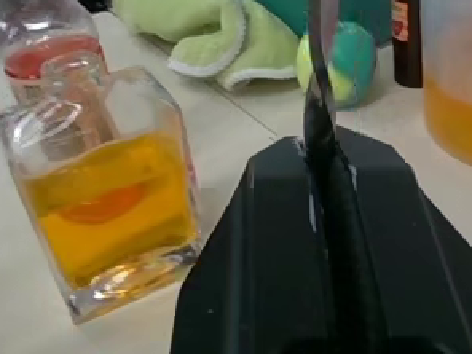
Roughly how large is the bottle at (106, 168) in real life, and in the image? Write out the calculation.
Actual size ≈ 13.9 cm
Edges: (59, 58), (157, 287)
Size in the image = √((157 - 59)² + (287 - 58)²) = 249 px
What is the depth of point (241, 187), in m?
0.07
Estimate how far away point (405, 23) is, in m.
0.49
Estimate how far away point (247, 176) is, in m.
0.07
